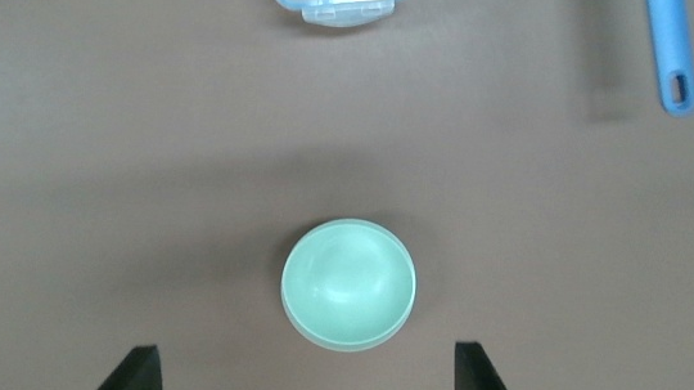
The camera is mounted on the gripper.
**Question:** Can you tell how far the green bowl at [347, 281] is from the camera?
**Answer:** 21.5 inches.

**Question:** Determine whether the green bowl at [347, 281] is narrower than 2 inches. (yes/no)
**Answer:** No.

